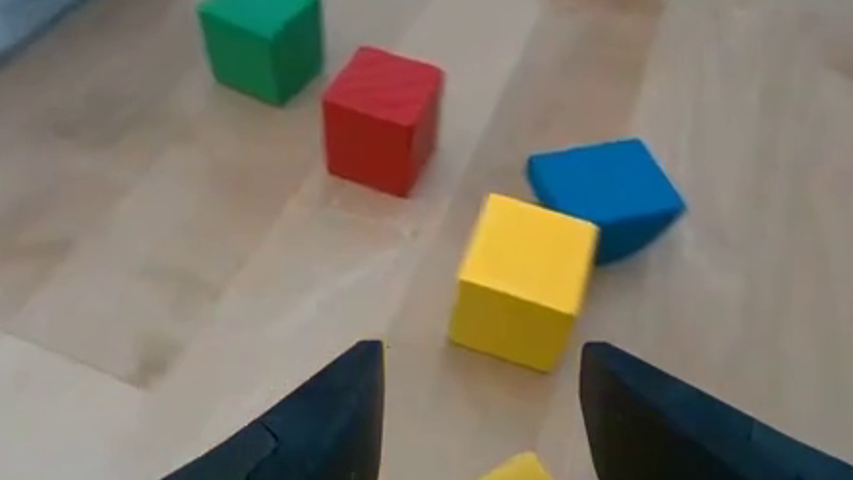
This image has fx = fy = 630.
If we keep only the pixel columns to the left of the yellow cube seen at 527,264's center, is the green cube seen at 260,14's center kept?
Options: yes | no
yes
Rotate the picture 90 degrees clockwise: which edge, top or bottom, is the green cube seen at 260,14 now closer to?
Options: top | bottom
top
Suppose someone pokes the blue block seen at 600,182 so it slides right in the picture; does it go toward the centre or away from the centre of the frame?
Options: toward the centre | away from the centre
away from the centre
Which direction, right or left, in the image should the red cube seen at 382,97 be carried to place it onto the blue block seen at 600,182?
Options: right | left
right
